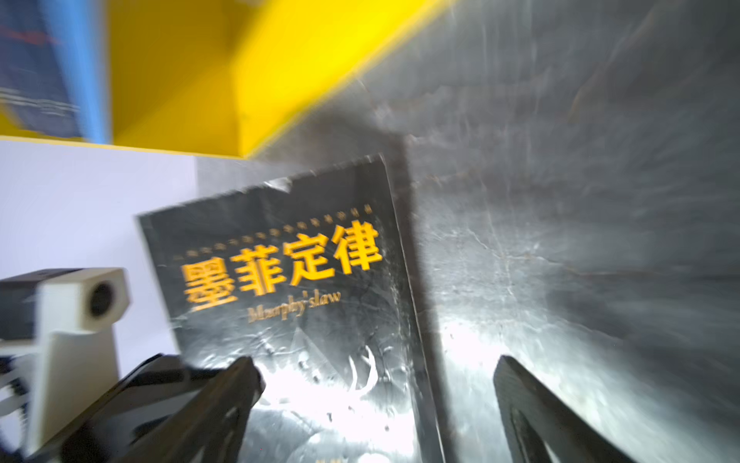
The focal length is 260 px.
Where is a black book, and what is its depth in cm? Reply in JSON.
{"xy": [281, 266], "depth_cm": 15.4}
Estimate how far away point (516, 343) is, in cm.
12.1
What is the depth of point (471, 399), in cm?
14.0
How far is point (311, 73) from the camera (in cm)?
20.5
